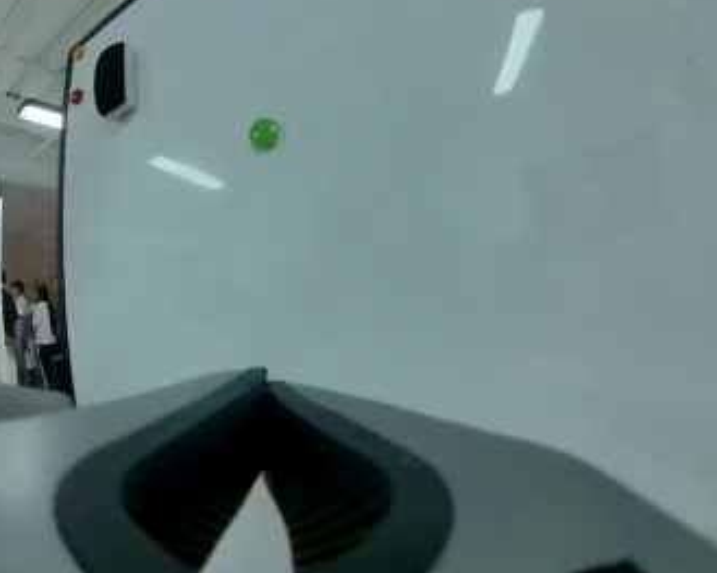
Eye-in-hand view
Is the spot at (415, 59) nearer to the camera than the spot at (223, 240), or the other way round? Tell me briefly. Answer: The closer one is the spot at (415, 59).
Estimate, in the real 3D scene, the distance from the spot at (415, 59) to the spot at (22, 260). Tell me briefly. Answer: They're about 5.233 metres apart.
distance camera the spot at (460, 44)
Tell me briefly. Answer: About 0.233 metres from the camera.
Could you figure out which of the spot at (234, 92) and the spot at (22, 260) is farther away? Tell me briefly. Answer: That would be the spot at (22, 260).
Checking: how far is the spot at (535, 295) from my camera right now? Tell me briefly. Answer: 0.243 metres from the camera.
